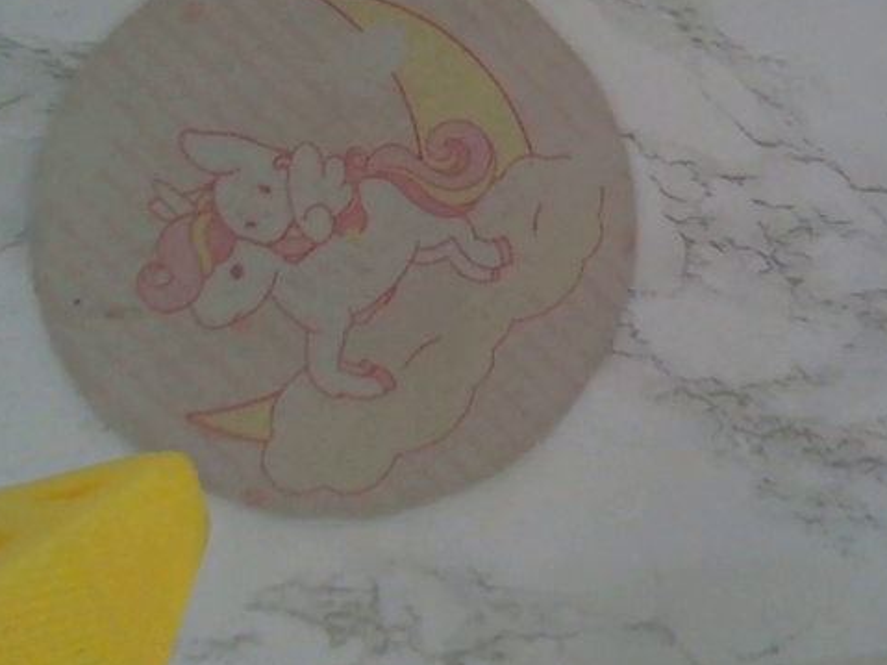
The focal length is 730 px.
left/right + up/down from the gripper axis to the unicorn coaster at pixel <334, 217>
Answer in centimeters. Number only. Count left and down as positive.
[+7.0, +2.3]
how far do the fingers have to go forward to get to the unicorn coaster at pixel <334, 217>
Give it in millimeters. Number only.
132
